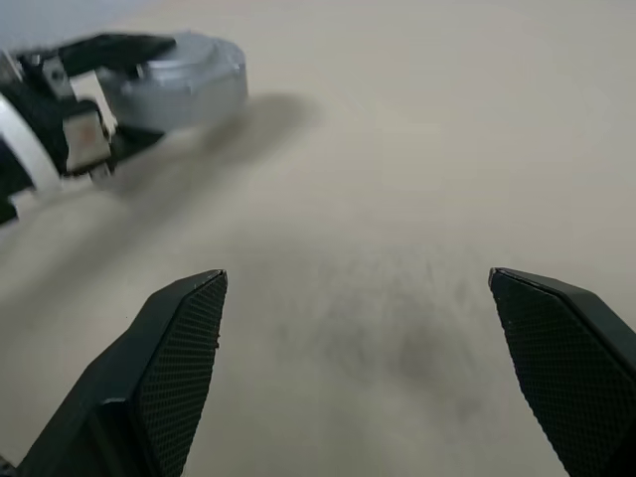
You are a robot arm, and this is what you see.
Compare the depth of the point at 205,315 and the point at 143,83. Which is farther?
The point at 143,83.
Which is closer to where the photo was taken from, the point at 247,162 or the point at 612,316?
The point at 612,316.
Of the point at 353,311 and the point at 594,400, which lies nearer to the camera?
The point at 594,400.
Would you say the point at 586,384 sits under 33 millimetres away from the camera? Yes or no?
No.
